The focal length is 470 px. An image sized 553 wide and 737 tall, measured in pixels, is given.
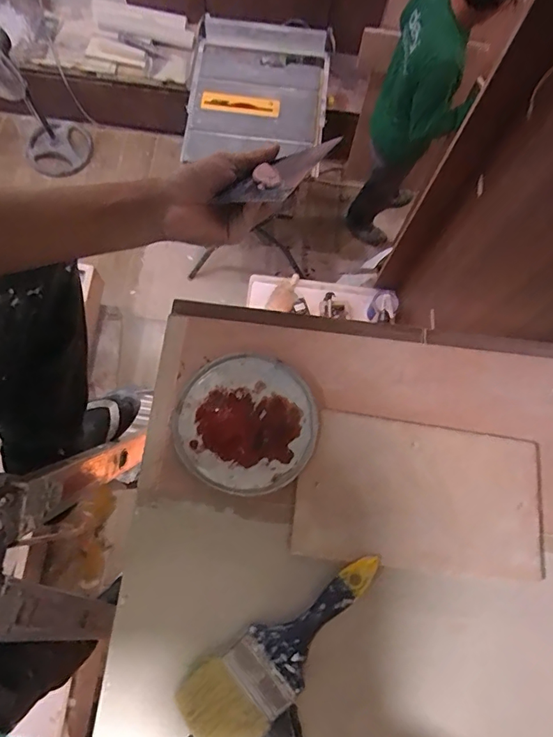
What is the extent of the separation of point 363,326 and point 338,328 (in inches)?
1.29

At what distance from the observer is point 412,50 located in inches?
52.53

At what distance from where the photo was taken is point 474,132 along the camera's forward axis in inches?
42.17

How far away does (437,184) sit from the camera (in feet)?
4.347

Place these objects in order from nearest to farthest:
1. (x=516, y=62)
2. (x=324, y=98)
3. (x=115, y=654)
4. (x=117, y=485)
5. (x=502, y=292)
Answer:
(x=115, y=654)
(x=516, y=62)
(x=502, y=292)
(x=324, y=98)
(x=117, y=485)

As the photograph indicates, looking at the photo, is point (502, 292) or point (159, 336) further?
point (159, 336)

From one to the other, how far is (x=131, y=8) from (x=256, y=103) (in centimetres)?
75.3

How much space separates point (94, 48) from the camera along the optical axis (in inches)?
79.27

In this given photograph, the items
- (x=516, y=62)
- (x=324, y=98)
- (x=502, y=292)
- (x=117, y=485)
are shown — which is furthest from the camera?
(x=117, y=485)

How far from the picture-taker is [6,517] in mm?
476

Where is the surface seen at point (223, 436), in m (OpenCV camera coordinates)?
(-0.058, 0.074, 0.513)

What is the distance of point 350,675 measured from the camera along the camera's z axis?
46.4 centimetres

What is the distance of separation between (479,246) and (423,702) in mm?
1091

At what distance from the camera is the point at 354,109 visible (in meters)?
1.908

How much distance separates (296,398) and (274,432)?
0.143 feet

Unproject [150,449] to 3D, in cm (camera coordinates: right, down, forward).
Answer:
(-13.8, 8.9, 51.7)

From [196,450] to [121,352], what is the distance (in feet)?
6.716

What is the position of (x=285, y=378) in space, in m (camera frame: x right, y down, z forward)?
(0.010, 0.011, 0.511)

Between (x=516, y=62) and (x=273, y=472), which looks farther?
(x=516, y=62)

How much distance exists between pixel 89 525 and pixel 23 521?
1993 mm

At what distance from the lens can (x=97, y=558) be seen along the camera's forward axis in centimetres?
224.8

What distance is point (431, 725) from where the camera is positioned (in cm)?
45.9

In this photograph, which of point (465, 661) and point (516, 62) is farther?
point (516, 62)
